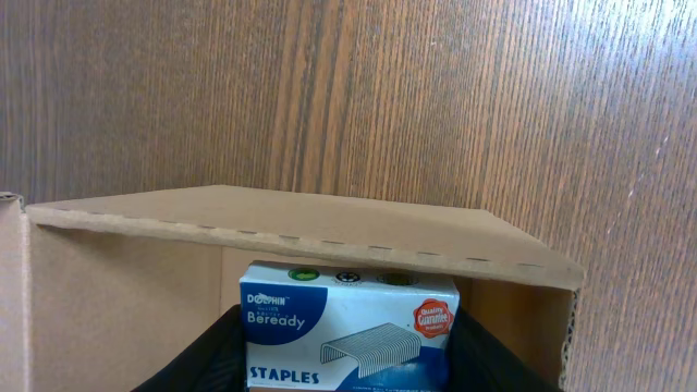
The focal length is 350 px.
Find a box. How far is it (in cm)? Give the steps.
Location: (346, 326)
Endpoints: (244, 323), (448, 335)
Span in pixels = sqrt((448 - 244)^2 + (335 - 323)^2) = 204 px
Real span ≈ 4.8 cm
Depth = focal length * real span / span in pixels = 350 * 4.8 / 204 = 8.2 cm
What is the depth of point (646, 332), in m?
0.16
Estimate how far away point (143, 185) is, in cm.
19.7
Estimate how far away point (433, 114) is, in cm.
16.6
